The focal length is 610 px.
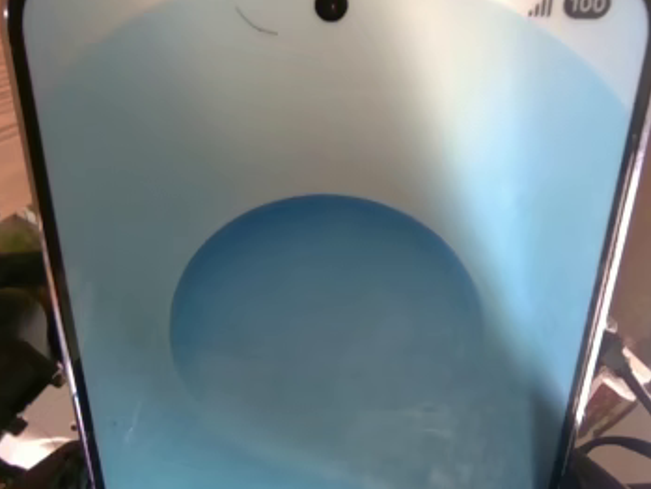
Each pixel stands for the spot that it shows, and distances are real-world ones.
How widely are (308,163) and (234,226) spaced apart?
0.012 metres

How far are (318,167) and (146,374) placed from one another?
37 millimetres

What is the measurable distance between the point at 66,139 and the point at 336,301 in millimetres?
38

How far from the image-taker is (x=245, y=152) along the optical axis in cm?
7.0

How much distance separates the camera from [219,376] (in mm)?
81

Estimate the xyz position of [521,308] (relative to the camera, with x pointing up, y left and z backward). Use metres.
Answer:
(-0.008, -0.025, -0.076)

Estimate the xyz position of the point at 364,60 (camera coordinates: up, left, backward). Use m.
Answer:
(0.020, -0.004, -0.066)

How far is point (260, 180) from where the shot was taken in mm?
71

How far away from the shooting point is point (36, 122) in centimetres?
7.0

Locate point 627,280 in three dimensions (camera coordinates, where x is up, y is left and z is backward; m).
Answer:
(-0.052, -0.433, -0.863)

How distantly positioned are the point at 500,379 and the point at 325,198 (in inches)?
1.36

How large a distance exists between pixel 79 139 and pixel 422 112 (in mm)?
40

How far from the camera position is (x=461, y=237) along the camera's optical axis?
0.073 meters

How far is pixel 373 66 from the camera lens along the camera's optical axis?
0.218 ft

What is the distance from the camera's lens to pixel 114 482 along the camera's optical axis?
90 millimetres

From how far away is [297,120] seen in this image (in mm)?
69

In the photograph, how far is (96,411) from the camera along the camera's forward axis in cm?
8.4

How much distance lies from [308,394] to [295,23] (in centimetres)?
4.7
